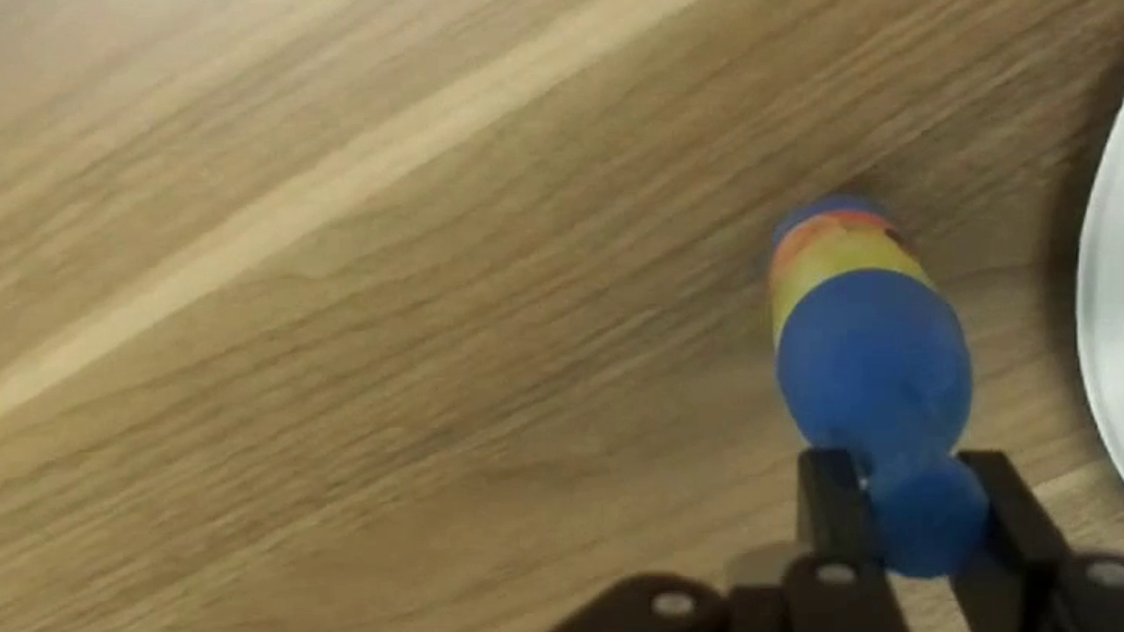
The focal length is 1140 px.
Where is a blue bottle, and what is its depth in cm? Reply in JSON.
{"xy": [873, 367], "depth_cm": 18.1}
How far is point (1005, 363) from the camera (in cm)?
28.5
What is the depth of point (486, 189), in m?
0.266
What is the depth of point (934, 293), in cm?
19.9
